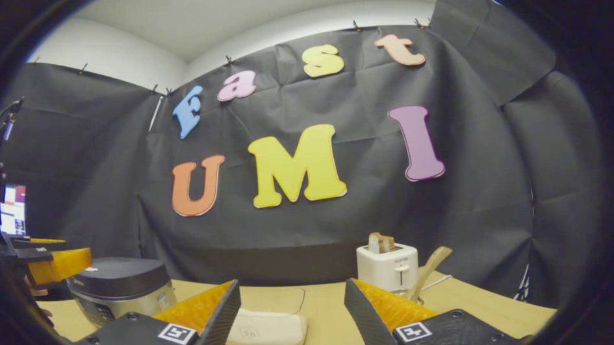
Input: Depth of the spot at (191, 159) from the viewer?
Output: ~0.984 m
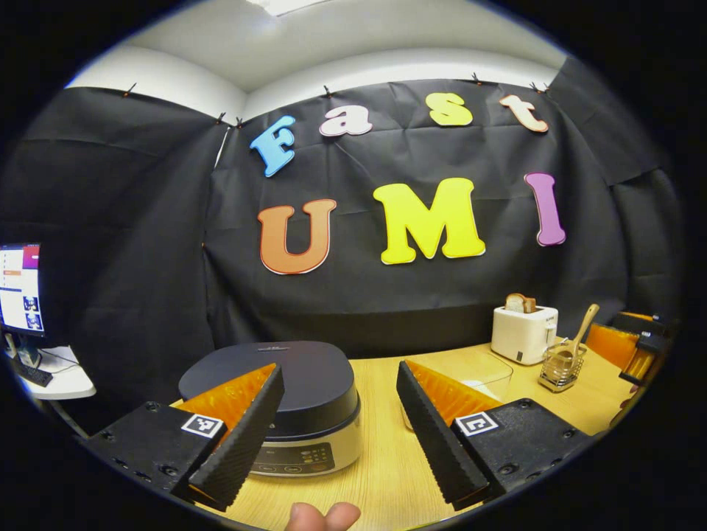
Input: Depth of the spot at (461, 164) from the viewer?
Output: ~0.675 m
